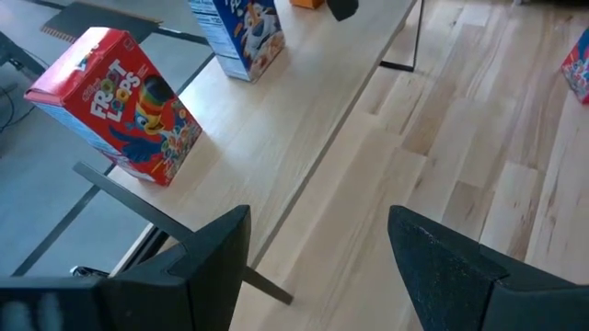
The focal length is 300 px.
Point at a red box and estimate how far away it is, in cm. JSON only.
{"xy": [103, 91], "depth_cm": 21.0}
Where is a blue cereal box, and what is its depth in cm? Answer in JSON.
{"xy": [240, 23], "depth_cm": 28.3}
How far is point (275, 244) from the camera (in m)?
0.389
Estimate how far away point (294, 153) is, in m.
0.273
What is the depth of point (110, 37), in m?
0.212
